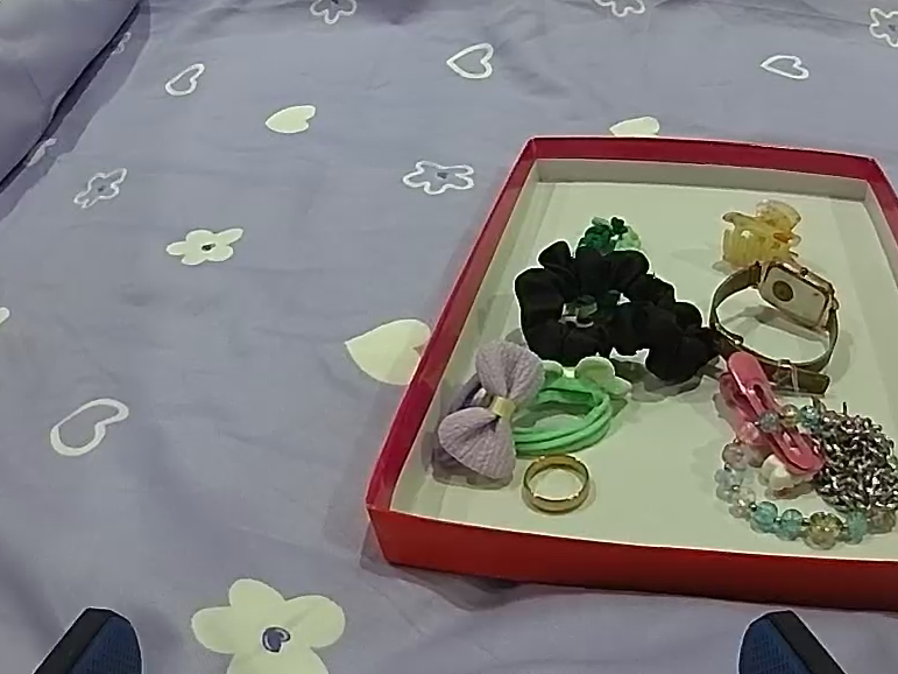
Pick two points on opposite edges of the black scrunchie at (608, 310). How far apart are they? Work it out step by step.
Physical size ≈ 7.9 cm
Edge pixels: (516, 293), (703, 325)
Apparent size = √((703 − 516)² + (325 − 293)²) = 190 px
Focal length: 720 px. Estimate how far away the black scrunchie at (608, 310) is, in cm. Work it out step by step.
Depth = focal length × physical size / apparent size = 720 × 7.9 / 190 = 29.9 cm
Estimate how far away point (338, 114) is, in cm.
48.0
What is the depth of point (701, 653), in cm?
16.2
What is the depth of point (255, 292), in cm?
34.8
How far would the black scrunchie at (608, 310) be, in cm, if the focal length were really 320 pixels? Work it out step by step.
Depth = focal length × physical size / apparent size = 320 × 7.9 / 190 = 13.3 cm
